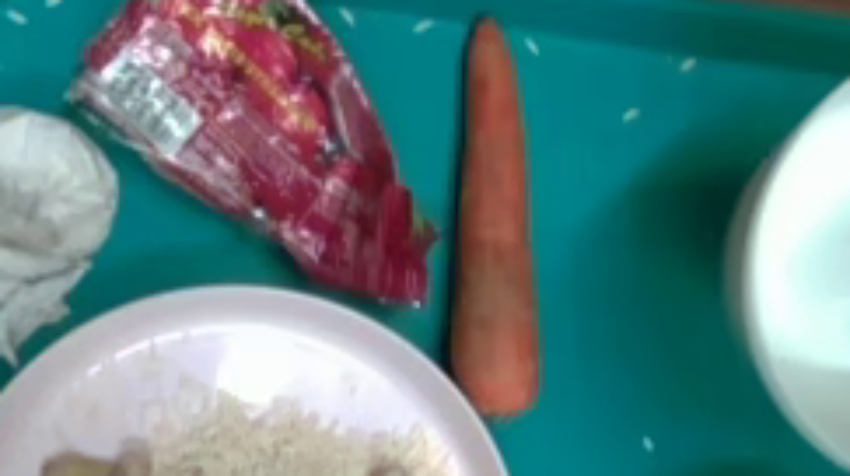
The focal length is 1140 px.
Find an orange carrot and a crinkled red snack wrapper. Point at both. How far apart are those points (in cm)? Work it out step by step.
Orange carrot: at (491, 316), depth ≈ 35.6 cm
Crinkled red snack wrapper: at (218, 85), depth ≈ 35.3 cm
Gap across the image ≈ 11.1 cm
Depth gap = 35.6 − 35.3 = 0.3 cm
Distance = √(gap across the image² + depth gap²) = √(11.1² + 0.3²) = 11.1 cm
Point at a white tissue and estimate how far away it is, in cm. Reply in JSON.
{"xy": [19, 204], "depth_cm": 33.3}
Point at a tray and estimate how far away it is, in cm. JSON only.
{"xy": [669, 82], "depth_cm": 38.7}
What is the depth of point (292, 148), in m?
0.354
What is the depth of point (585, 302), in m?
0.385
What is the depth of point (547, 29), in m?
0.380
